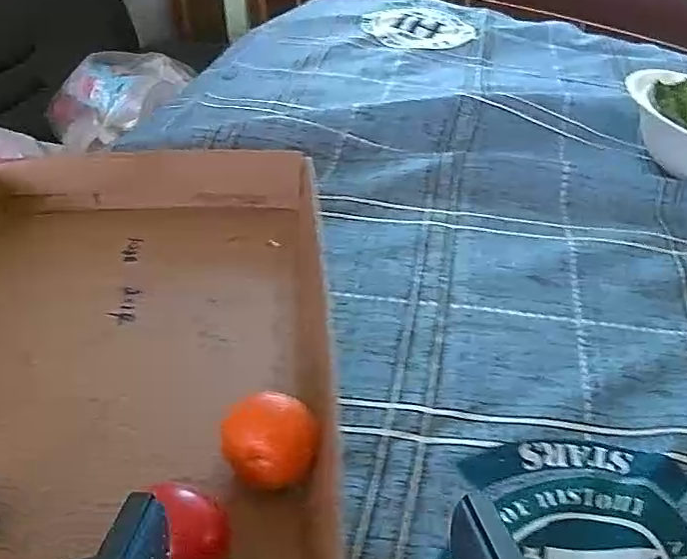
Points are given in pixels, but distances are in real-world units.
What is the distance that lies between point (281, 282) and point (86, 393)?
0.113 meters

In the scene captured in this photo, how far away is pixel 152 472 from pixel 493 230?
0.763 ft

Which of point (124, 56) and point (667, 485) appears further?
point (124, 56)

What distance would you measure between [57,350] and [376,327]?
153 mm

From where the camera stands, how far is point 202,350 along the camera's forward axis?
0.272 m

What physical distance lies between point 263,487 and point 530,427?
4.48 inches

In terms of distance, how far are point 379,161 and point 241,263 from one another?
0.132 metres

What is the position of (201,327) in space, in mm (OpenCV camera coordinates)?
(-67, 22, 284)

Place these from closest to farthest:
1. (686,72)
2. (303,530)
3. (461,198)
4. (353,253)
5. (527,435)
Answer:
(303,530) < (527,435) < (353,253) < (461,198) < (686,72)

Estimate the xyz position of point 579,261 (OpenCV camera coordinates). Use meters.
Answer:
(0.133, -0.012, 0.331)

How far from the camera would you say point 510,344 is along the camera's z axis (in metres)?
0.284

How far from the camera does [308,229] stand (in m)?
0.314

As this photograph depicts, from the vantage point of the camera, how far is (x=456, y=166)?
1.299ft

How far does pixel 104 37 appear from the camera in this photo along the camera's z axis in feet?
3.787

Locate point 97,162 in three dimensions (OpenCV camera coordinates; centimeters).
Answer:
(-14.6, -7.3, 34.5)

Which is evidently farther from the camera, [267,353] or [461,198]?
[461,198]

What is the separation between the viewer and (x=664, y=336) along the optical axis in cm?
28.7

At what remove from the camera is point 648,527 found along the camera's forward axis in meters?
0.204

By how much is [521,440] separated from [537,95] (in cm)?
31.6

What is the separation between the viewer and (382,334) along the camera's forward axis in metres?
0.290

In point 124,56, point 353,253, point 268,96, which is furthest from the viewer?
point 124,56

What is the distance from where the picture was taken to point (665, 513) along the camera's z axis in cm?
20.8

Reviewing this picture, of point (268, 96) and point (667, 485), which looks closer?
point (667, 485)
